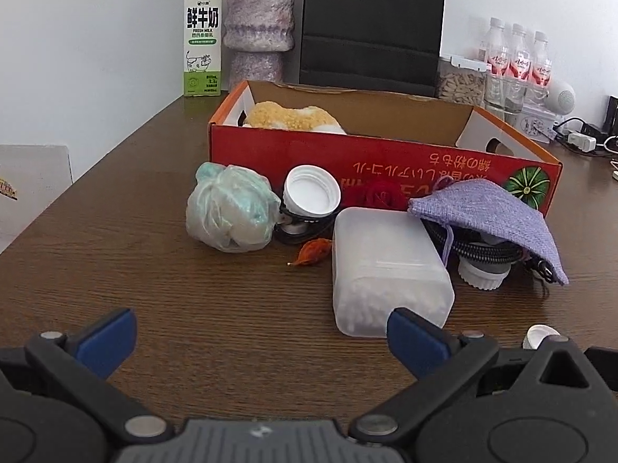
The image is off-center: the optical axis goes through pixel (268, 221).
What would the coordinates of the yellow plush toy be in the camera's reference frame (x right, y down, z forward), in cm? [3.2, -10.1, 40.3]
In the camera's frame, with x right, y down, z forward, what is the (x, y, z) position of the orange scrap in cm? [3.6, 2.7, 27.1]
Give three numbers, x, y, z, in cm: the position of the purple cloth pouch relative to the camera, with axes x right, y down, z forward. [15.5, 0.1, 23.9]
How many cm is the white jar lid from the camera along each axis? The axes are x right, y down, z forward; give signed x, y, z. [3.6, -1.6, 28.3]
